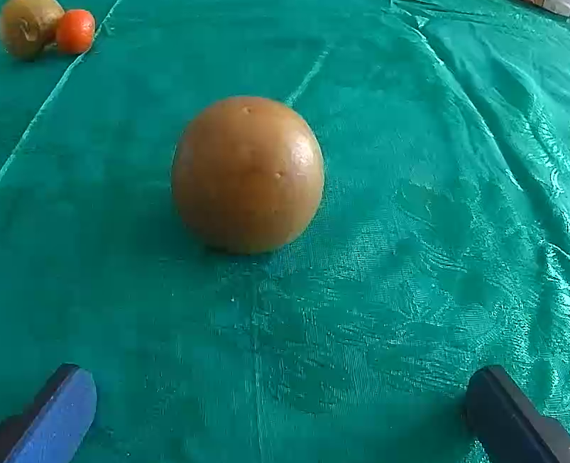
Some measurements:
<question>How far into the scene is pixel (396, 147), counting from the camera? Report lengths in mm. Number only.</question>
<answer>186</answer>
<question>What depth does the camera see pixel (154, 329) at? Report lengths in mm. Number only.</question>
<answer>124</answer>
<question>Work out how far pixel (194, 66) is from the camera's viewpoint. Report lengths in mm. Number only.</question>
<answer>239</answer>
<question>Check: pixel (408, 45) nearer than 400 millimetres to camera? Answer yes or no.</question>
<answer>Yes.</answer>
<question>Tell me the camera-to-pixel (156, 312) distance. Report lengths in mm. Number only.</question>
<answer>128</answer>
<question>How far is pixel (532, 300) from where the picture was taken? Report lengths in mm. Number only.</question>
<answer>131</answer>
